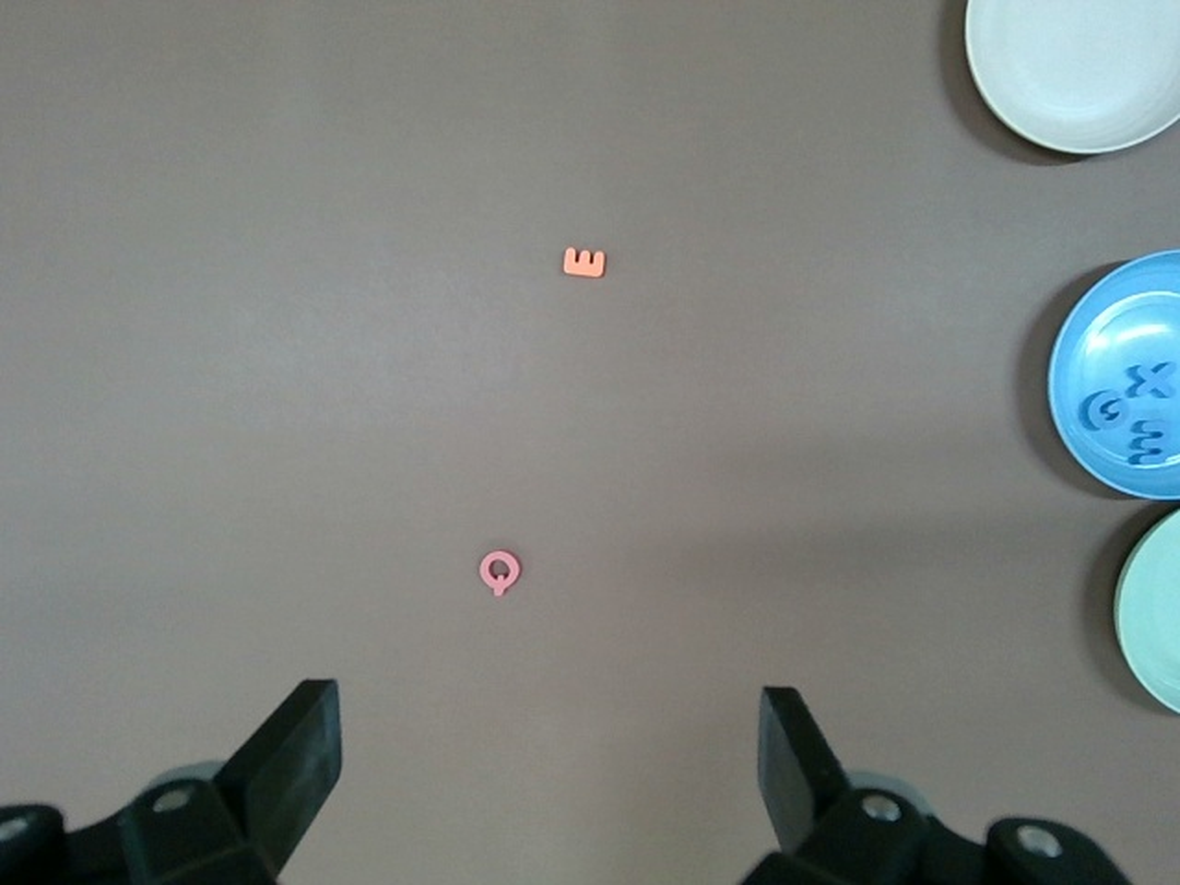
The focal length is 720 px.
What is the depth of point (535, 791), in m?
0.632
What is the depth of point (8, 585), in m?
0.623
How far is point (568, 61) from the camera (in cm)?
57.3
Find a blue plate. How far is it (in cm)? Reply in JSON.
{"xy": [1116, 354], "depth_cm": 58.2}
